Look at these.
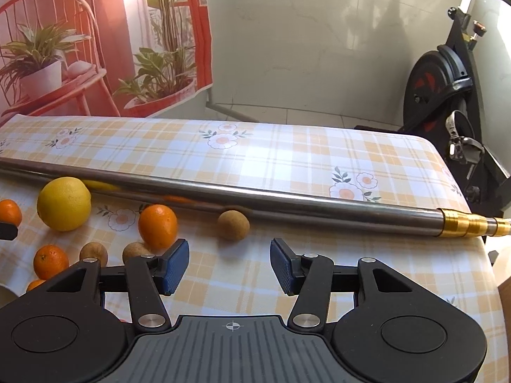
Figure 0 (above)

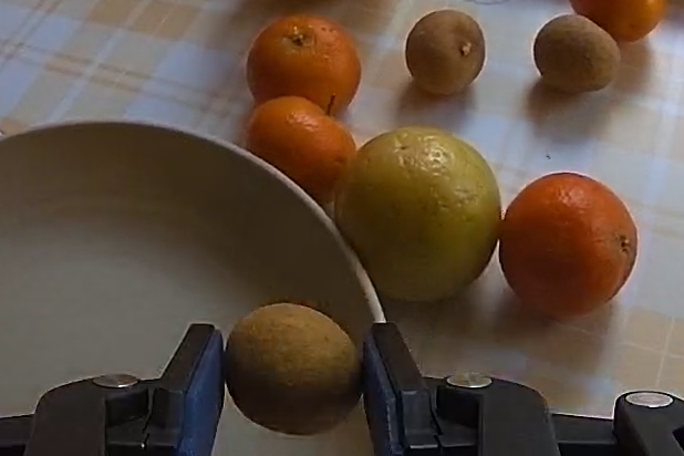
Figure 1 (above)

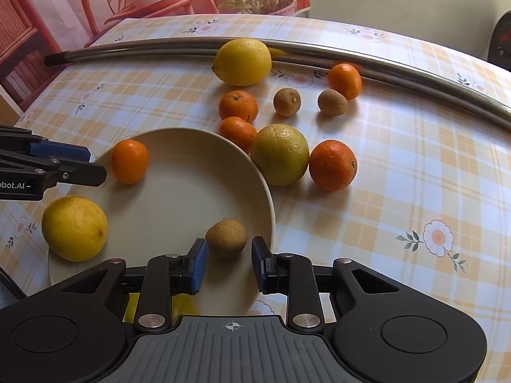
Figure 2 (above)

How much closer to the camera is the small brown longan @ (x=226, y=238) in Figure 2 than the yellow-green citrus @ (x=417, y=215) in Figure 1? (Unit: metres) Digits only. 0.05
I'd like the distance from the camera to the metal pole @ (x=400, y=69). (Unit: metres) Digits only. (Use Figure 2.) 0.23
